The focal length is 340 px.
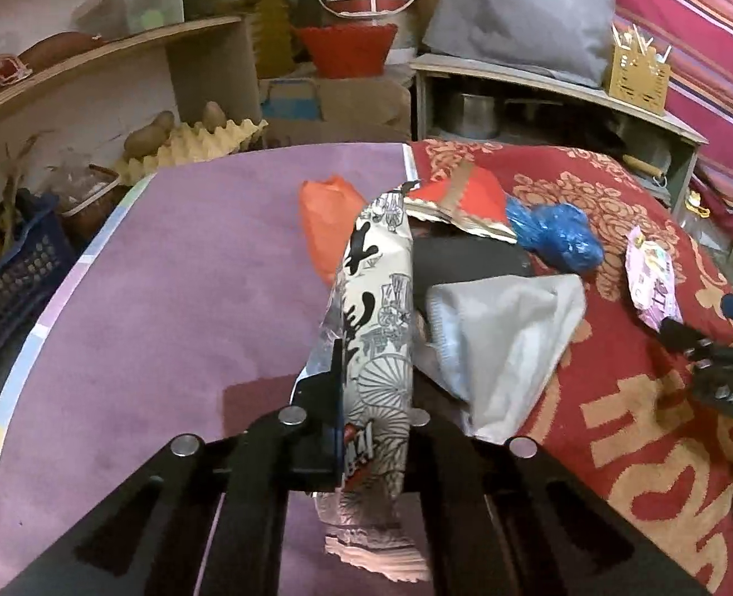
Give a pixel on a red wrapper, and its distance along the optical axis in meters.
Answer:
[470,200], 0.194 meters

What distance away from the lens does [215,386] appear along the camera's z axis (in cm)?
18.7

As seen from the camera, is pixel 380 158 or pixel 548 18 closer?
pixel 380 158

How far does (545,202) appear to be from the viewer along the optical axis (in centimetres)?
31.5

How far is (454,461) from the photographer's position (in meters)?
0.065

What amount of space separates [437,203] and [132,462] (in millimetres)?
236

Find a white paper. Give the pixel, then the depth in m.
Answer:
(509, 345), 0.119 m

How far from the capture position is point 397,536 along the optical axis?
7.5 cm

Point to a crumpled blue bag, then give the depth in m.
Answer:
[557,237], 0.227 m

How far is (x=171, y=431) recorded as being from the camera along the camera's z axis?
164mm

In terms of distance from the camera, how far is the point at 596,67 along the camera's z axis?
531mm

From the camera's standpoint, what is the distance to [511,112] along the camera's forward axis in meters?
0.868

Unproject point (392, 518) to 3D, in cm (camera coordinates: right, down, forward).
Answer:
(0.7, 5.6, 7.4)

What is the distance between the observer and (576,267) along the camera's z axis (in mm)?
220

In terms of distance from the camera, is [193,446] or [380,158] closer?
[193,446]

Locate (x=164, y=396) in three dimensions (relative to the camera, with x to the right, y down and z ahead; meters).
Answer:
(-0.123, 0.063, 0.180)

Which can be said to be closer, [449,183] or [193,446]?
[193,446]

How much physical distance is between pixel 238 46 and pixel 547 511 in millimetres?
826

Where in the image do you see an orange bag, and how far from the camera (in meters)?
(326,223), 0.283 meters

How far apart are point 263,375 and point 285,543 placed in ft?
0.324

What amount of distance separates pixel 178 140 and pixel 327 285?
2.144 feet
